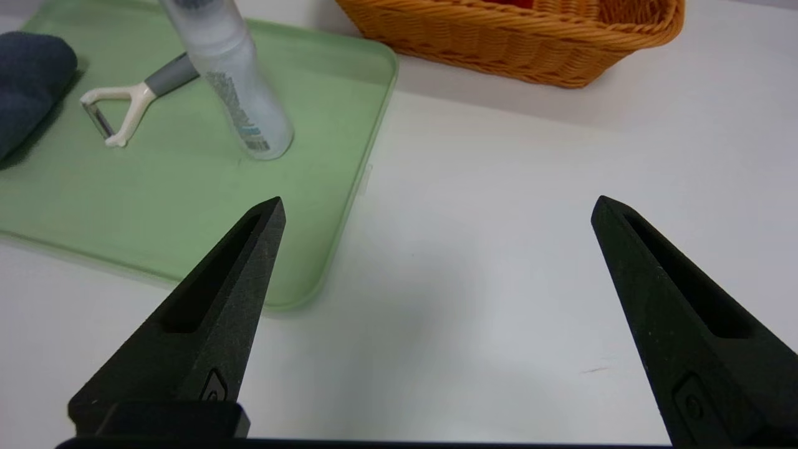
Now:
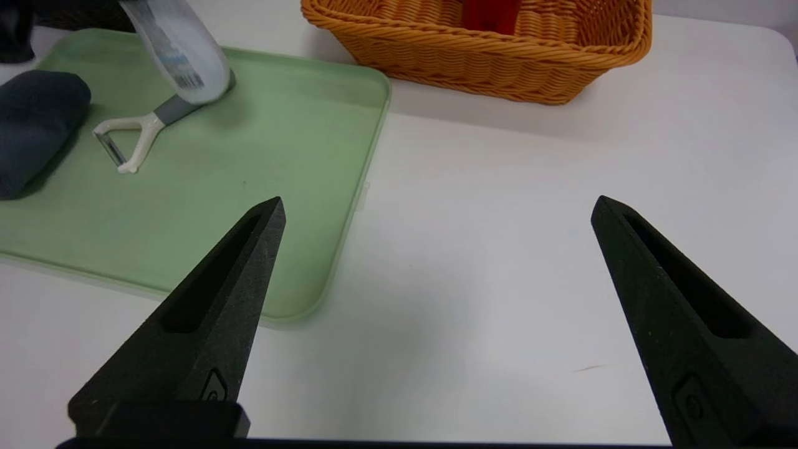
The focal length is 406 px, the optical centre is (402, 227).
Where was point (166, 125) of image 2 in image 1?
[157, 96]
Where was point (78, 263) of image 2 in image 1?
[62, 241]
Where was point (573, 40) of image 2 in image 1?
[595, 18]
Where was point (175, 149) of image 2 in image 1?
[167, 123]
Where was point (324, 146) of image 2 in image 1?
[325, 124]
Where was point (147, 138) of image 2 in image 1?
[137, 109]
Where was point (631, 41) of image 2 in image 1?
[661, 20]
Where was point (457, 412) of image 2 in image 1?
[457, 411]
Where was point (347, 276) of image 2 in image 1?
[346, 264]
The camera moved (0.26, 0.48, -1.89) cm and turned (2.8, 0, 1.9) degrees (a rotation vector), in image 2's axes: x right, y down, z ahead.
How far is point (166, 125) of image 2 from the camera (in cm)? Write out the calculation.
Match in image 1: (157, 96)
Lens distortion: small
With the camera's turn undone = (157, 96) rotated by (-2.8, 0, -1.9) degrees = (157, 126)
Disparity in x = 157 - 166 = -9 px, too small to triangulate
Estimated depth: about 39.3 cm
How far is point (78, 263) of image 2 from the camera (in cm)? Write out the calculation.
Match in image 1: (62, 241)
Lens distortion: small
With the camera's turn undone = (62, 241) rotated by (-2.8, 0, -1.9) degrees = (62, 272)
Disparity in x = 62 - 78 = -16 px
Pixels from centre = 62 - 402 = -340 px
Depth = (focal length * move right - pixels from centre * move ahead) / disparity = (406 * 0.26 - (-340) * (-1.89)) / (-16) = (105.56 - 642.6) / (-16) = -537.04 / (-16) = 33.6 cm
